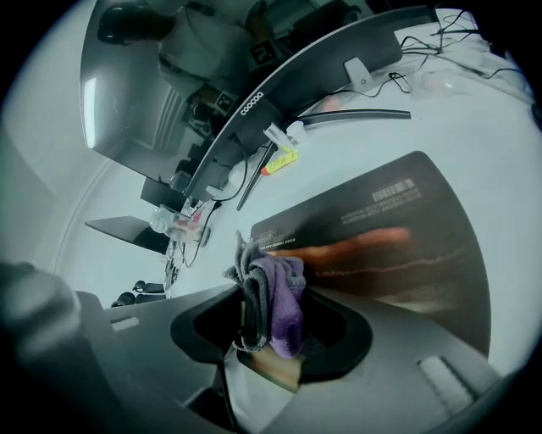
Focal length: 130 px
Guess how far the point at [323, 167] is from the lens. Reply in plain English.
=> The depth at the point at [323, 167] is 15.2 centimeters.
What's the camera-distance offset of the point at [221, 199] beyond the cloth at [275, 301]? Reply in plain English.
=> Along the depth axis, the point at [221, 199] lies beyond the cloth at [275, 301] by 36.2 centimeters.
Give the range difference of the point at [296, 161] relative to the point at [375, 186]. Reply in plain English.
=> Compared with the point at [375, 186], the point at [296, 161] is farther from the lens by 10.7 centimeters.
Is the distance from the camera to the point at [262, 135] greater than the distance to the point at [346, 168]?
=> Yes
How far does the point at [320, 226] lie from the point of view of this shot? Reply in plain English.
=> By my estimate, the point at [320, 226] is 12.3 centimeters from the camera.
